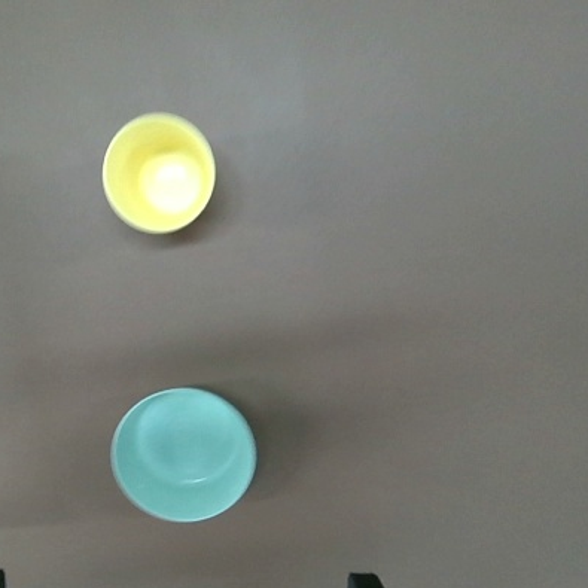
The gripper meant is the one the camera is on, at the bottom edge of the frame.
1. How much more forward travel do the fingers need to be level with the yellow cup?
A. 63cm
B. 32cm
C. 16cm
B
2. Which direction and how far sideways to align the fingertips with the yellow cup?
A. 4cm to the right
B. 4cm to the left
B
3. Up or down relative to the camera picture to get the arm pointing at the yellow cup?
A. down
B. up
B
